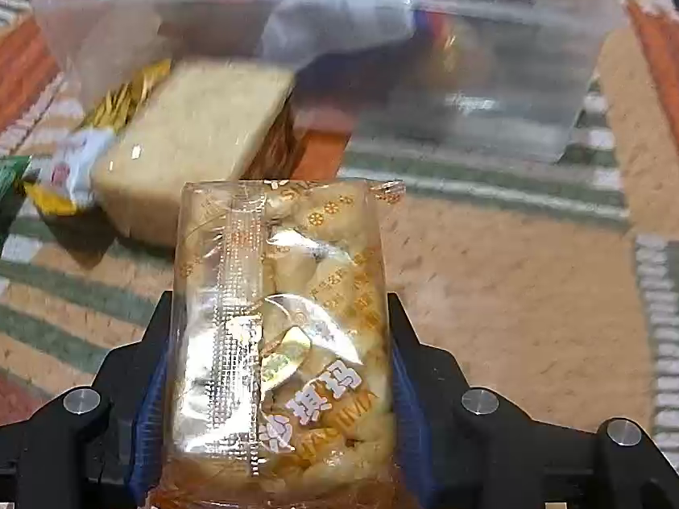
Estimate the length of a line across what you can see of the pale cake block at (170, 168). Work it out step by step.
Real span ≈ 8.6 cm
Endpoints: (120, 233), (253, 63)
Apparent span = √((253 - 120)² + (233 - 63)²) = 216 px
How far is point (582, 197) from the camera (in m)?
0.175
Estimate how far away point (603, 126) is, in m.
0.197
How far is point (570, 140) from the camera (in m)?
0.196
